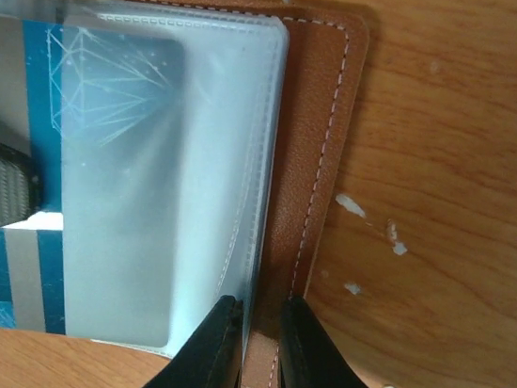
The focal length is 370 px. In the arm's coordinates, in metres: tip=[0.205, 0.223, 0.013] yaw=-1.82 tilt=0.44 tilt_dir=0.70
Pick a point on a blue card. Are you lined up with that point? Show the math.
Blue card: at (15, 83)
Spot straight below the gripper: (265, 309)
Error right in the picture ≈ -0.059 m
Error up in the picture ≈ 0.059 m
Picture right, in the arm's axes = (cos(yaw), sin(yaw)) = (cos(-1.82), sin(-1.82)) = (-0.247, -0.969)
Picture up, in the arm's axes = (-sin(yaw), cos(yaw)) = (0.969, -0.247)
Move = error right × picture right + error up × picture up = -0.059 × (-0.247, -0.969) + 0.059 × (0.969, -0.247) = (0.072, 0.043) m
New position = tip + move = (0.205, 0.223) + (0.072, 0.043) = (0.277, 0.266) m
Length of the move = √(0.072² + 0.043²) = 0.084 m
Lined up (within 0.02 m)? 0.084 ≥ 0.02, so no
